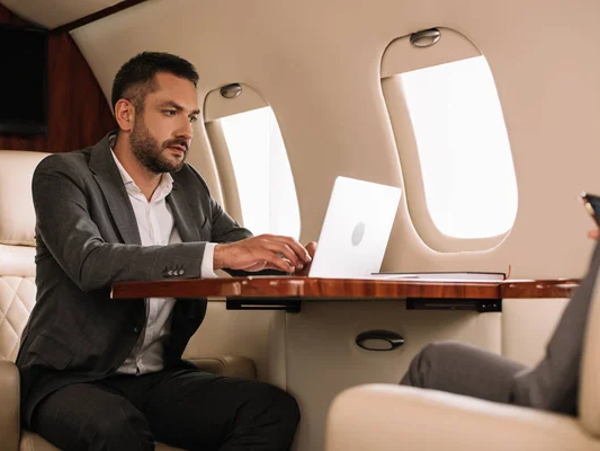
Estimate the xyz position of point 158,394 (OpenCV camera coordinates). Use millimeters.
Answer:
(-435, 516, 2619)

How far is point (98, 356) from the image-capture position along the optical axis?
101 inches

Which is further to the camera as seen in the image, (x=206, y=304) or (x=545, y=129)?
(x=545, y=129)

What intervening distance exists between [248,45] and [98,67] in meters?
1.54

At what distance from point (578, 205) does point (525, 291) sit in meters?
1.29

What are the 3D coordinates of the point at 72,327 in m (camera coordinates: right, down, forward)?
(-0.69, 0.31, 2.58)

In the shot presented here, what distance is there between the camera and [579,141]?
3.38 meters

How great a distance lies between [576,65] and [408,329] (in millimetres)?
1531

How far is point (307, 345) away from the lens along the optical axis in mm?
2535

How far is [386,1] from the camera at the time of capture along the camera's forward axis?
12.6 ft

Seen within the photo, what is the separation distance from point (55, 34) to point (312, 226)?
7.60 ft

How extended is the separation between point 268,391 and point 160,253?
0.56m

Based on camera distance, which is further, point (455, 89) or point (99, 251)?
point (455, 89)

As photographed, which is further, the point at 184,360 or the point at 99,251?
the point at 184,360

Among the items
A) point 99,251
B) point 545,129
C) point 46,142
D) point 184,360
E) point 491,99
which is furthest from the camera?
point 46,142

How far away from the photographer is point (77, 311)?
2597 millimetres

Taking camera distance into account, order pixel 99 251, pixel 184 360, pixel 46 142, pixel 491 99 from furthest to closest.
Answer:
pixel 46 142
pixel 491 99
pixel 184 360
pixel 99 251

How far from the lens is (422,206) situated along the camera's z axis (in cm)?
431

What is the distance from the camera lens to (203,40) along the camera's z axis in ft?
16.3

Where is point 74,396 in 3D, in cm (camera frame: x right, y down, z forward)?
(-64, 49, 244)

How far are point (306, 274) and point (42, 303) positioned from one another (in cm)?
86

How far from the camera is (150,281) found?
2131mm

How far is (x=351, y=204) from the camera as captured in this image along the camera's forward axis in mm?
2482
